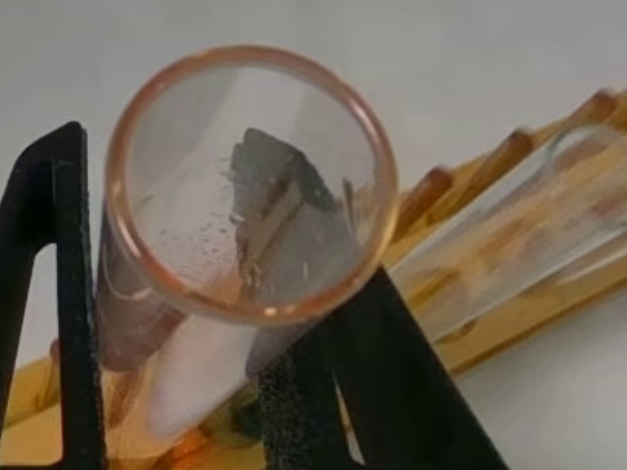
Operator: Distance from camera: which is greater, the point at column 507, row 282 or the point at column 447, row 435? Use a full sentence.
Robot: Depth comparison of the point at column 507, row 282 and the point at column 447, row 435: the farther is the point at column 507, row 282.
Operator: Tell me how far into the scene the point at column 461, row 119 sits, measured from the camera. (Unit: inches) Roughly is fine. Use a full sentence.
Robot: Along the camera's viewing axis, the point at column 461, row 119 is 15 in out.
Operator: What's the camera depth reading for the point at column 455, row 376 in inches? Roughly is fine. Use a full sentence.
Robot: Measured from the camera, the point at column 455, row 376 is 14 in away.
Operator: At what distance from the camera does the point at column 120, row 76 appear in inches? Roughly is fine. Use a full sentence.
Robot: The range from the camera to the point at column 120, row 76 is 14 in.
